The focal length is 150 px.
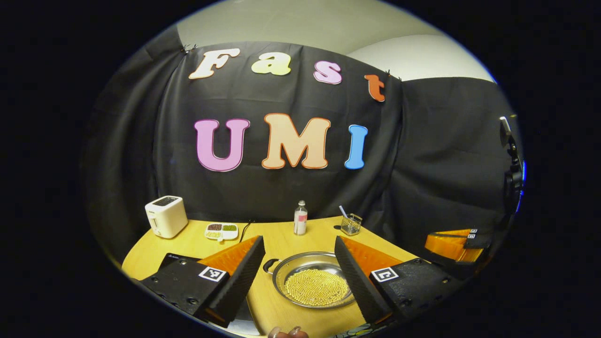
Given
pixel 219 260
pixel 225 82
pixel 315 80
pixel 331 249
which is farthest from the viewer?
pixel 315 80

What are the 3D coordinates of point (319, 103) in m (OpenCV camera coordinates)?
(0.104, -0.433, 0.754)

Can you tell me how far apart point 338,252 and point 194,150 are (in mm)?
823

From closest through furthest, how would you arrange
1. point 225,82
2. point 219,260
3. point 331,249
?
1. point 219,260
2. point 331,249
3. point 225,82

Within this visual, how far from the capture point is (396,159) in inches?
35.46

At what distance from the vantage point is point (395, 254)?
0.462 m

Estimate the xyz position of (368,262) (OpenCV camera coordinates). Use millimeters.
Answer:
(53, 81, 88)

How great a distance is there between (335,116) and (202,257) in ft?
3.230

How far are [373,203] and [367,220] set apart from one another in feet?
0.509

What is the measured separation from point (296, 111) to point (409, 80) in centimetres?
103.8

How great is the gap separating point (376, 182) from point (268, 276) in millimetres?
880

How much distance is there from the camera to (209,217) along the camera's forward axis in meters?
0.706

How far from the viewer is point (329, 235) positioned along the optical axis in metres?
0.671

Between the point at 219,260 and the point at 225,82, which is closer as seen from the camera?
the point at 219,260

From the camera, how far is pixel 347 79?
0.775 metres

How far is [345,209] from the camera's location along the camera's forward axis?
89.1 centimetres

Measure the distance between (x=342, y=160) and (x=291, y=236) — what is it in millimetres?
534

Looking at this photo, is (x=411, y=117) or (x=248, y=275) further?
(x=411, y=117)

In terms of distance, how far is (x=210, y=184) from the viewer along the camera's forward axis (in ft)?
2.281

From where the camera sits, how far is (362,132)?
0.822 meters

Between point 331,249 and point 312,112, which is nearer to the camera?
point 331,249

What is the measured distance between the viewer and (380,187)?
36.66 inches

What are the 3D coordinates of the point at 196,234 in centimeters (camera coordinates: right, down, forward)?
(-47.6, 32.8, 51.4)
